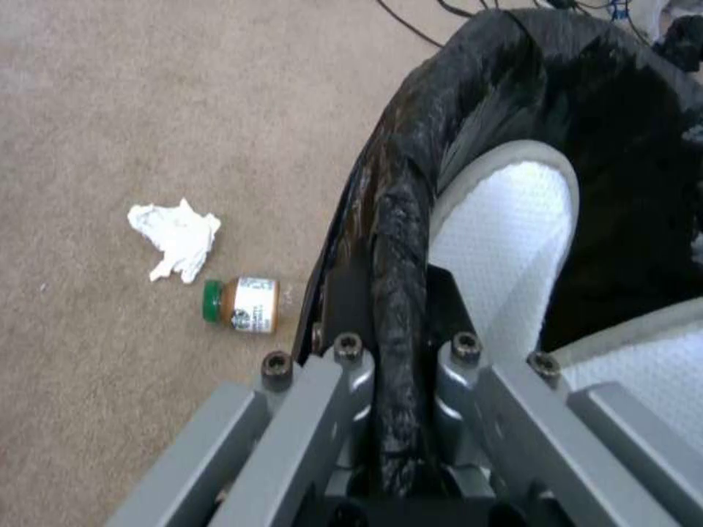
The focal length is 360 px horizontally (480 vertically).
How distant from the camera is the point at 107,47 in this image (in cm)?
67.3

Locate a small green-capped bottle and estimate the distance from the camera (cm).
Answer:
[242, 302], 43.9 cm

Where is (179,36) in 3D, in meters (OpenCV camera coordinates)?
(-0.353, -0.349, 0.744)

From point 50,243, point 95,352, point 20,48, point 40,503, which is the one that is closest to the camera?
point 40,503

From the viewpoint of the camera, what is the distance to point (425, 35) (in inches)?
39.60

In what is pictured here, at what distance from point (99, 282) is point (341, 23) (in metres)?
0.74

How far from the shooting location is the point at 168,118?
621 mm

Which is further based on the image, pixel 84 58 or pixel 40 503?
pixel 84 58

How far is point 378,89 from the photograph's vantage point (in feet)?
2.68

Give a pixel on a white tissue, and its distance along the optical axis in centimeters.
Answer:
(176, 236), 48.8 centimeters

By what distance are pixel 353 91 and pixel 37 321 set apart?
62.4 centimetres

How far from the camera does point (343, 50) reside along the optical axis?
0.86 m

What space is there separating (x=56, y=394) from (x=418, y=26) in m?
1.02

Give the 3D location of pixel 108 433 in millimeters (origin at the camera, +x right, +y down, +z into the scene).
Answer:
(-256, 139, 379)

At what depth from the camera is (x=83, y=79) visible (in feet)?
2.03

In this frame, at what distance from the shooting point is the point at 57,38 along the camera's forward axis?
653 millimetres

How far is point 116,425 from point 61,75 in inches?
19.62

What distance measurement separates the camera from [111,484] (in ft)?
1.18

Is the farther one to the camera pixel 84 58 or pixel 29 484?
pixel 84 58
